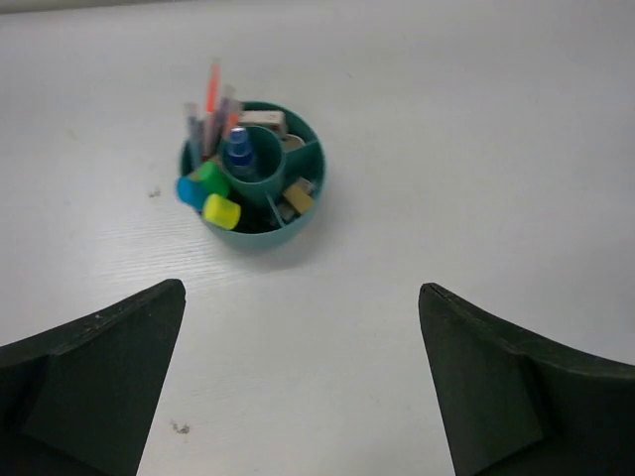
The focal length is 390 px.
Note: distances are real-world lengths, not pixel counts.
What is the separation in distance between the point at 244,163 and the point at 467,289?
0.310 metres

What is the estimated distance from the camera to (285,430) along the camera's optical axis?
0.423m

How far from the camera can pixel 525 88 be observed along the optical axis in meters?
0.559

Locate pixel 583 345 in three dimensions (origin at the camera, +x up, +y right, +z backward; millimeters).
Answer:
(-125, 334, -474)

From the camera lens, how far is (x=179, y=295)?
0.148 meters

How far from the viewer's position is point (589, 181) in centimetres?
53.1

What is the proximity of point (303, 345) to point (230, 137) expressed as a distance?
24.5 cm

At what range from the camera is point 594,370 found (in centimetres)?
6.5

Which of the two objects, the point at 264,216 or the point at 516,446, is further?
the point at 264,216

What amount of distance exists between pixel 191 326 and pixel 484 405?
397mm

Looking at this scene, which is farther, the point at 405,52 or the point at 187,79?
the point at 405,52

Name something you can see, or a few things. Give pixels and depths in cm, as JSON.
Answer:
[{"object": "teal tub", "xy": [260, 237], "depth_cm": 39.2}, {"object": "blue cap", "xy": [239, 153], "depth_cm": 34.9}, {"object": "tan eraser", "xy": [298, 197], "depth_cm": 43.0}, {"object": "pale eraser", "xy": [264, 121], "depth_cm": 40.8}]

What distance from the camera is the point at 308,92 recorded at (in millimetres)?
525

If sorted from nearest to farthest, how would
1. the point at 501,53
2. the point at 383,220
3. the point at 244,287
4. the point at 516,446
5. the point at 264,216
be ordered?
the point at 516,446 < the point at 264,216 < the point at 244,287 < the point at 383,220 < the point at 501,53

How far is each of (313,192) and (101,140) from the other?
27.9 cm

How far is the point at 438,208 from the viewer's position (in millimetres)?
501

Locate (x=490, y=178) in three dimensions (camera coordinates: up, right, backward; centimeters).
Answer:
(8.8, 23.8, -51.8)

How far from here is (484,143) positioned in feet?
1.742
